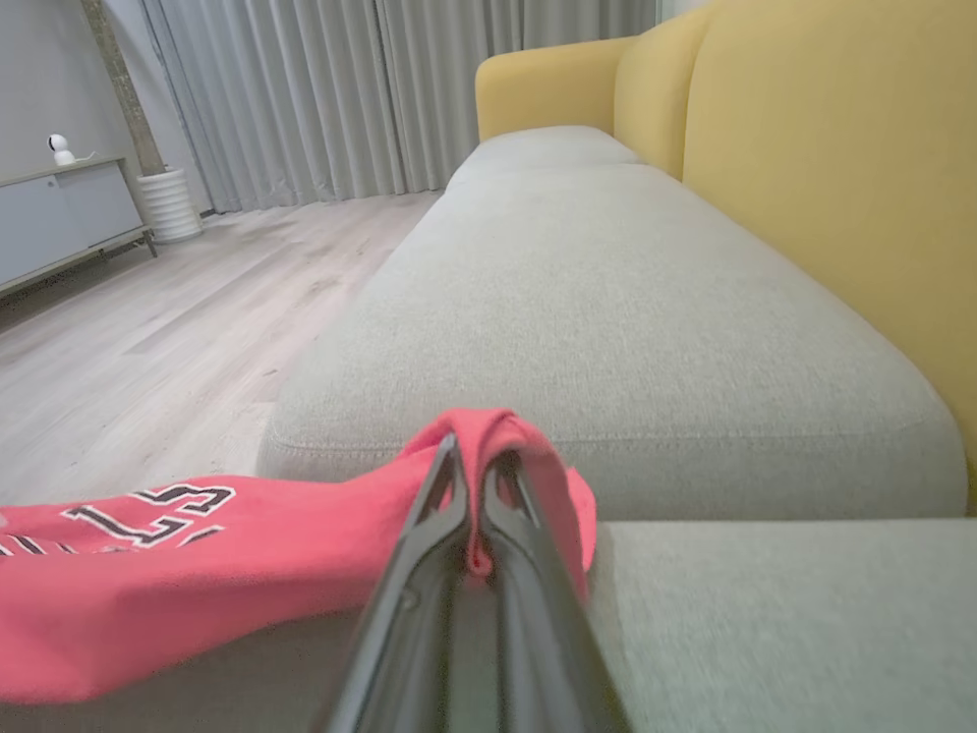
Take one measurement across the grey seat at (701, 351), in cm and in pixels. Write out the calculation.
Physical span ≈ 52.8 cm
Edge pixels: (351, 307), (924, 379)
Span in pixels = √((924 − 351)² + (379 − 307)²) = 578 px
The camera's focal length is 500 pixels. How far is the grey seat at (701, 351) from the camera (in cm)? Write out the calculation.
Depth = focal length × physical span ÷ span in pixels = 500 × 52.8 ÷ 578 = 45.7 cm
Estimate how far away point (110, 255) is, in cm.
276.5
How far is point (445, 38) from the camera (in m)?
2.918
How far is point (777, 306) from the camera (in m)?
0.446
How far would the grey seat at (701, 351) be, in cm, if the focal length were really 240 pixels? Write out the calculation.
Depth = focal length × physical span ÷ span in pixels = 240 × 52.8 ÷ 578 = 21.9 cm
